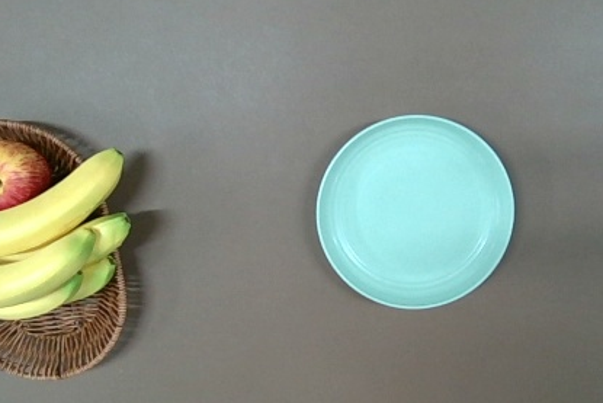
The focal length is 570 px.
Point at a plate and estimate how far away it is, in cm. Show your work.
Pixel: (414, 200)
Edges: (317, 211), (513, 211)
Size in the image = 513 − 317 = 196 px
Physical size ≈ 19.9 cm
Distance = focal length × physical size ÷ size in the image = 570 × 19.9 ÷ 196 = 57.9 cm
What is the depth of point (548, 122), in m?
0.57
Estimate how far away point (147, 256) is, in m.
0.61
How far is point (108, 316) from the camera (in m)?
0.61
